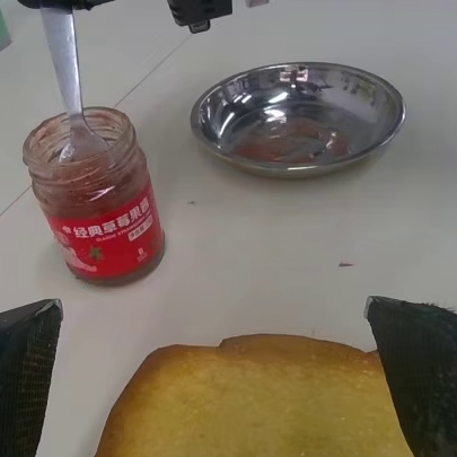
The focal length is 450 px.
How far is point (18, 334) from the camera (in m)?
0.078
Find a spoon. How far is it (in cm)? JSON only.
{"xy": [67, 79], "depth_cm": 20.0}
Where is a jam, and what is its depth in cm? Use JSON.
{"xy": [95, 196], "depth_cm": 20.8}
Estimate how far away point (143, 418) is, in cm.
17.2
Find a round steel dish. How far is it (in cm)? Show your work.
Pixel: (300, 116)
Opposite edges: (191, 120), (403, 120)
Size in pixels = 403 - 191 = 212 px
Physical size ~ 14.1 cm
Distance from the camera = focal length * physical size / size in pixels = 450 * 14.1 / 212 = 29.9 cm
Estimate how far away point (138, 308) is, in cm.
24.3
